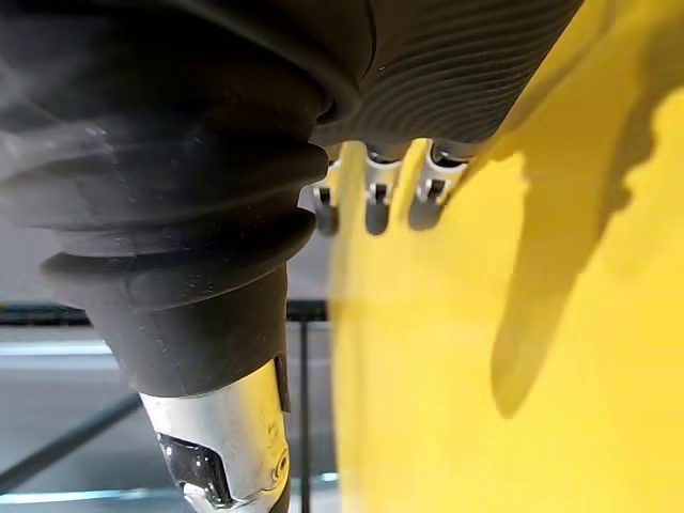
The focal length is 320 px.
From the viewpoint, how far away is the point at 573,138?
116 mm

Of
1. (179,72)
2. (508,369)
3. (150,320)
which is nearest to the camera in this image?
(179,72)

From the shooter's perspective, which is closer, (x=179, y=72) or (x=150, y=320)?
(x=179, y=72)

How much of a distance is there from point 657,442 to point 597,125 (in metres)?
0.10

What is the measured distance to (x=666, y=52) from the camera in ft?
0.28

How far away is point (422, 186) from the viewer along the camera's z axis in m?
0.17

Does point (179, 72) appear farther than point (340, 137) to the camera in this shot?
No

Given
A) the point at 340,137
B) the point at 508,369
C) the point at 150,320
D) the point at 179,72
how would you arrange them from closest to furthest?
the point at 179,72, the point at 150,320, the point at 340,137, the point at 508,369

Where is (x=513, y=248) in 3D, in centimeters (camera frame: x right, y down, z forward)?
(8.2, -0.9, 14.7)

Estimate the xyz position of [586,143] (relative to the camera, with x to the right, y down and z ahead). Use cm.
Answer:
(8.8, -4.4, 11.1)

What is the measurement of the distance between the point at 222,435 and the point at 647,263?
0.13m

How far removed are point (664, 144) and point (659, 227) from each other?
2.3cm

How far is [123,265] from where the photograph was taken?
0.06 m

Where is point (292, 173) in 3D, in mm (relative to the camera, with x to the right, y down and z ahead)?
(-8, -19, 64)

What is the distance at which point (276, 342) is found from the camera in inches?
3.35

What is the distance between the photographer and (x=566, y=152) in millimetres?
119

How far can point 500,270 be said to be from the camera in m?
0.15

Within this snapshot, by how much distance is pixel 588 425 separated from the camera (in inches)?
4.41

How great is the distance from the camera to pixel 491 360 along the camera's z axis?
6.47 inches

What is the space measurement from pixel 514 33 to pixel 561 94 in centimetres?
7.7

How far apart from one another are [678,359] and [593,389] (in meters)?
0.03

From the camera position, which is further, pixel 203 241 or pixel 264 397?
pixel 264 397

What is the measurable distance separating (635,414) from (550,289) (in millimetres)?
48
